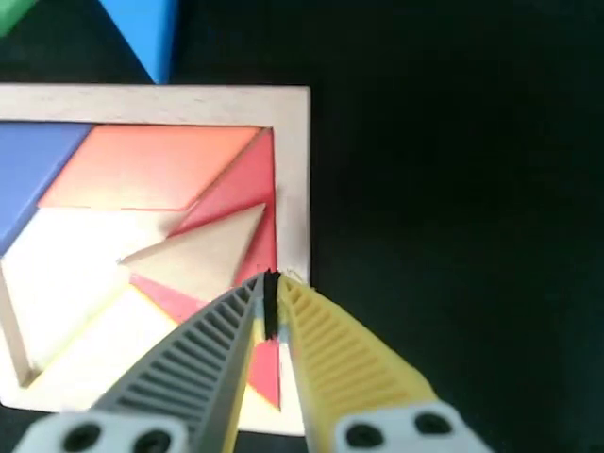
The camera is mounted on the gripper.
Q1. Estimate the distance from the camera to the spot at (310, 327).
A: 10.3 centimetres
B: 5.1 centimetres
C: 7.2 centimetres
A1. A: 10.3 centimetres

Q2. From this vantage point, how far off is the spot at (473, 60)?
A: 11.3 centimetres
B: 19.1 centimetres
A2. A: 11.3 centimetres

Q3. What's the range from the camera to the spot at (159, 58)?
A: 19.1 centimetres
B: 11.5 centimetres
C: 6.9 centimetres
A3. B: 11.5 centimetres

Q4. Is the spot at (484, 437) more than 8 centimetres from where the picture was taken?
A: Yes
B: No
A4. A: Yes

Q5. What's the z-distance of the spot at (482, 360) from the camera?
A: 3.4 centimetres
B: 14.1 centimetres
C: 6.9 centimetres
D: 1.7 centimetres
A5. B: 14.1 centimetres

